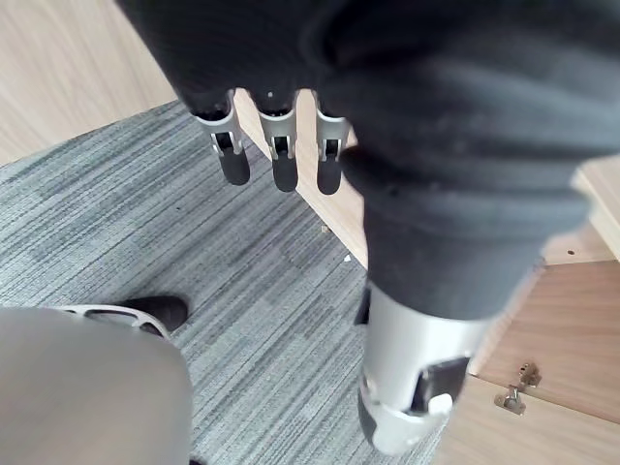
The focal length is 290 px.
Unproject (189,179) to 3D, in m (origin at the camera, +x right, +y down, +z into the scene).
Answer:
(-0.257, -0.121, 0.583)

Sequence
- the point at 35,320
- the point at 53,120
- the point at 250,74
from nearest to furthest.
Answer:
the point at 250,74 < the point at 35,320 < the point at 53,120

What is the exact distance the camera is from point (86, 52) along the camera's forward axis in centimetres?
36.2

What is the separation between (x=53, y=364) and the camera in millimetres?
107

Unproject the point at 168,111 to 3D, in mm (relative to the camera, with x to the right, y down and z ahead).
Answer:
(-302, -257, 589)

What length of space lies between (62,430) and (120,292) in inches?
19.83

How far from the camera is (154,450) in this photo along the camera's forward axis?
112mm

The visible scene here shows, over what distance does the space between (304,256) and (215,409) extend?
33.0 centimetres

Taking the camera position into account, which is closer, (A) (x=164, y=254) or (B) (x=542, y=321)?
(A) (x=164, y=254)

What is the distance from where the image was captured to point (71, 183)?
1.704ft

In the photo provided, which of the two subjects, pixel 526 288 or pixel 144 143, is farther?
pixel 526 288

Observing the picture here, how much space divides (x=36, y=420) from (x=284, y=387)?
1.776ft

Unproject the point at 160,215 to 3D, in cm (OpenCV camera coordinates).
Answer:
(-30.1, -4.8, 55.7)

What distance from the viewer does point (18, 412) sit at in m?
0.090

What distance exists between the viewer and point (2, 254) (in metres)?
0.476

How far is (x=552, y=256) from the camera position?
72.6cm

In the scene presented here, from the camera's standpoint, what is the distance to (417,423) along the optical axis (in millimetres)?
63

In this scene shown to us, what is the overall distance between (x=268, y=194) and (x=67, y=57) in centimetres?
36.0

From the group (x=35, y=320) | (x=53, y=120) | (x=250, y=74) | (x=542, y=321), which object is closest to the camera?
(x=250, y=74)

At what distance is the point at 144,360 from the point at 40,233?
53.9cm

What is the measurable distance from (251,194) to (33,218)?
367 millimetres

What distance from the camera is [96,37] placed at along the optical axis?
351mm

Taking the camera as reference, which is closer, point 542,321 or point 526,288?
point 542,321
